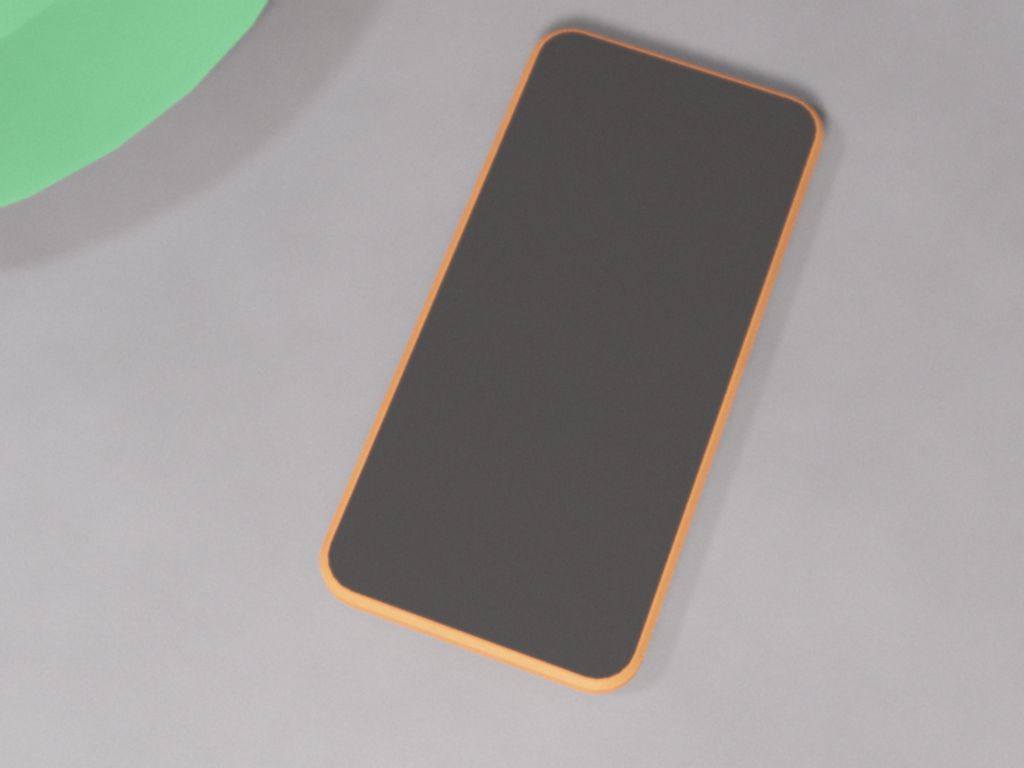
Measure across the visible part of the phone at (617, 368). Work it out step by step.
Physical size ≈ 7.5 cm
Endpoints: (425, 302), (730, 408)
Size in the image = √((730 - 425)² + (408 - 302)²) = 323 px
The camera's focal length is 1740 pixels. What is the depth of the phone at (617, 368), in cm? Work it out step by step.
Distance = focal length × physical size / size in the image = 1740 × 7.5 / 323 = 40.4 cm
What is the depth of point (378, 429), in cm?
39.8
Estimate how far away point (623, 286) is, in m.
0.411
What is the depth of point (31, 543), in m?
0.397
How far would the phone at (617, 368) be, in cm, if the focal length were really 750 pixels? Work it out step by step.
Distance = focal length × physical size / size in the image = 750 × 7.5 / 323 = 17.4 cm
